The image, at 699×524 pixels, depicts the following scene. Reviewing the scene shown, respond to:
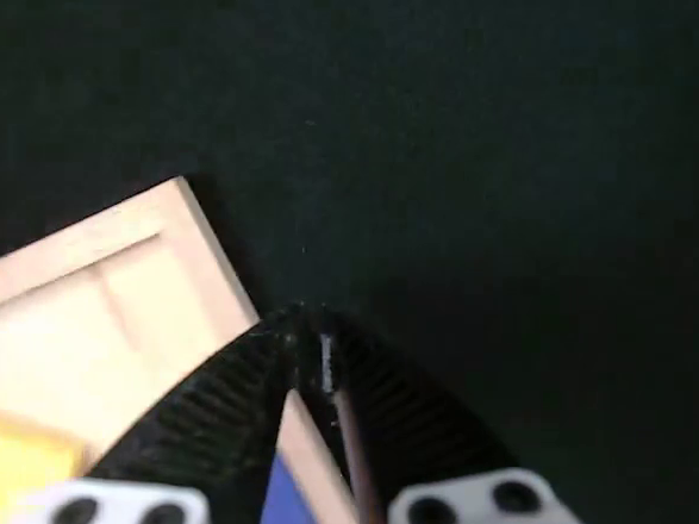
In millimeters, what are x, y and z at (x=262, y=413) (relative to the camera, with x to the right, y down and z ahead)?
(-15, 26, 95)

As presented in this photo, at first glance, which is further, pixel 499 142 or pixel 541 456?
pixel 541 456

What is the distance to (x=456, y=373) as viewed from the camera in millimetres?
160

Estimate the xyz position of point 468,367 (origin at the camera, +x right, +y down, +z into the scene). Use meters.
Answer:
(0.035, 0.031, 0.160)

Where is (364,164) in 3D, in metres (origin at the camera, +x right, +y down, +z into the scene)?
(0.004, -0.026, 0.143)

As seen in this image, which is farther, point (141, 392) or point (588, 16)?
point (141, 392)

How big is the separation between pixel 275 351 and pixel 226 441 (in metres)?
0.03

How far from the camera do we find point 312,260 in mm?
149

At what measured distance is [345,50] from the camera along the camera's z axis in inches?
5.35

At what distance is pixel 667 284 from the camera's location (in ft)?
0.51

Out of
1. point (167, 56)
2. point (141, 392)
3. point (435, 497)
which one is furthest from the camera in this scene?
point (141, 392)

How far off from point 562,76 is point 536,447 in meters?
0.11

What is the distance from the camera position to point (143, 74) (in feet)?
0.44

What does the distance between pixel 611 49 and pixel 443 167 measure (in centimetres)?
5.1

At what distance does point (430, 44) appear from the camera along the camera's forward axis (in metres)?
0.14

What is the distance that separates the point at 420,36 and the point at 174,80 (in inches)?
2.49

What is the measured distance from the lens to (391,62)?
5.39 inches

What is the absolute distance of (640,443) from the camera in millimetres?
169

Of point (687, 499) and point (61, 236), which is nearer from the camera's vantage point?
point (61, 236)

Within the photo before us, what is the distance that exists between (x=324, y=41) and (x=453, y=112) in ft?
0.12

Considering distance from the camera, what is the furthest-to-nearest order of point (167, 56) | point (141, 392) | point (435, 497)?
point (141, 392) → point (167, 56) → point (435, 497)

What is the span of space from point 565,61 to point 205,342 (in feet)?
0.40

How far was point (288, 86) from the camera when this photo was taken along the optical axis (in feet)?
0.45
